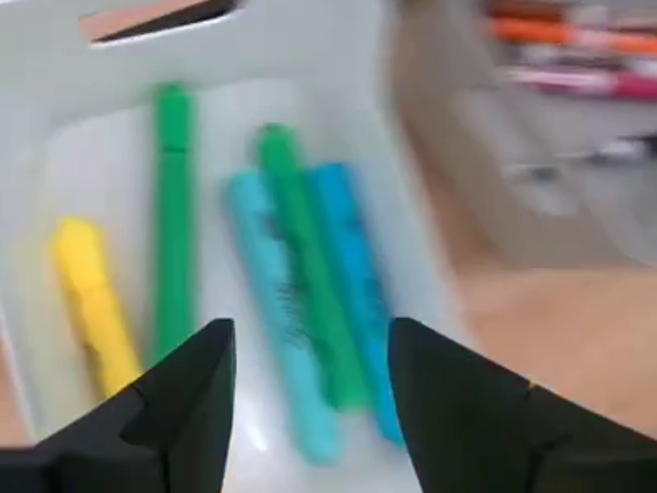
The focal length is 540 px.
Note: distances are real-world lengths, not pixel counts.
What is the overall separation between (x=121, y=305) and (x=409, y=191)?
0.119 metres

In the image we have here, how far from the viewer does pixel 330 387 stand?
211 millimetres

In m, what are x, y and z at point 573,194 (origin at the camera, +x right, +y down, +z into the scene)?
(0.082, -0.017, 0.191)

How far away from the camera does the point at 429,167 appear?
0.257 metres

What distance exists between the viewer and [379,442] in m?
0.227

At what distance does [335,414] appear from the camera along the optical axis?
0.734 feet

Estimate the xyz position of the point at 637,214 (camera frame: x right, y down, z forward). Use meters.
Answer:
(0.150, -0.016, 0.279)

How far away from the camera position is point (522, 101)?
0.593 ft

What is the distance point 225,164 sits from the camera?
226mm

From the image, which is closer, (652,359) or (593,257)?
(593,257)

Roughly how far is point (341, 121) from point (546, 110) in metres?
0.111

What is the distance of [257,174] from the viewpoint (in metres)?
0.213

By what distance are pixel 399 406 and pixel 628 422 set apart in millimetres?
213

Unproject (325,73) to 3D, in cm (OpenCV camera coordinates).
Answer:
(-0.2, -7.0, 21.8)

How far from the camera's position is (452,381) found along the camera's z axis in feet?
0.264

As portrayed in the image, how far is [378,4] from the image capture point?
176mm

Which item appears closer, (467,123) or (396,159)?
(396,159)

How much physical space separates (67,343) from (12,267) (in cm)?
5.7

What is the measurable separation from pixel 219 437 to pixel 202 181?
0.155 metres

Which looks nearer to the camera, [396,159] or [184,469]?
[184,469]

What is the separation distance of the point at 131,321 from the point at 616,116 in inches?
9.86

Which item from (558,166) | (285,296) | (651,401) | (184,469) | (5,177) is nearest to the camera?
(184,469)

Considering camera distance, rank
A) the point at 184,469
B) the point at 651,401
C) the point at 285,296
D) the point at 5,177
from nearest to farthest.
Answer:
the point at 184,469, the point at 5,177, the point at 285,296, the point at 651,401
